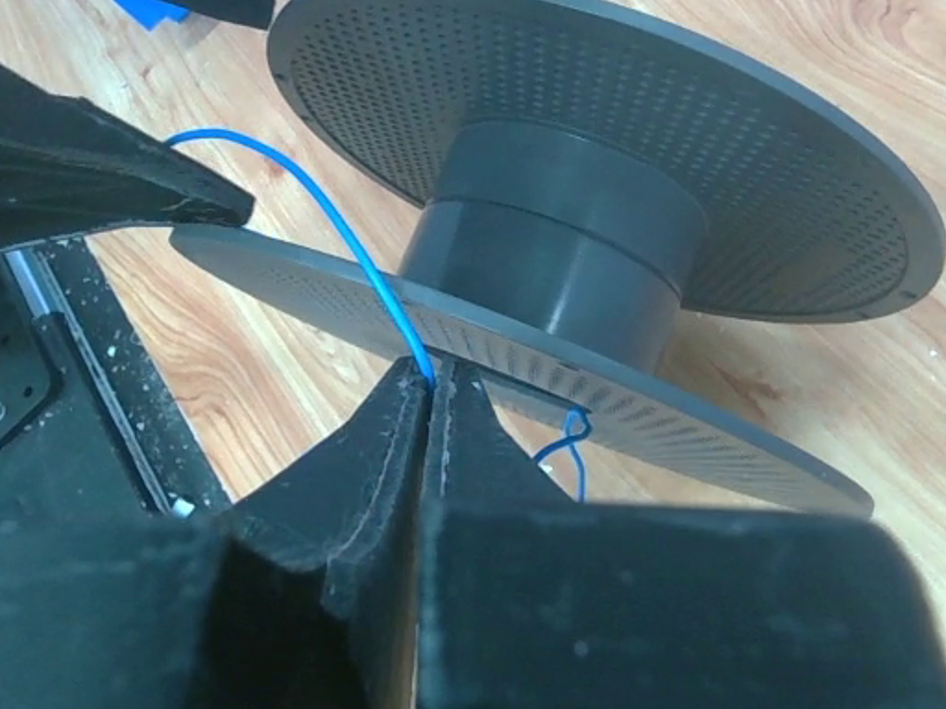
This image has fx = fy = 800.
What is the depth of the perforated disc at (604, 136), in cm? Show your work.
Real size ~ 16.4 cm
Endpoints: (282, 13), (940, 266)
Apparent size = sqrt((940 - 282)**2 + (266 - 13)**2) = 705 px
Depth = focal length * real size / apparent size = 800 * 16.4 / 705 = 18.6 cm
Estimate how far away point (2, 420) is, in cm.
41.8
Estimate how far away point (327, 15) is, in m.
0.185
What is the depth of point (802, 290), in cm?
21.7
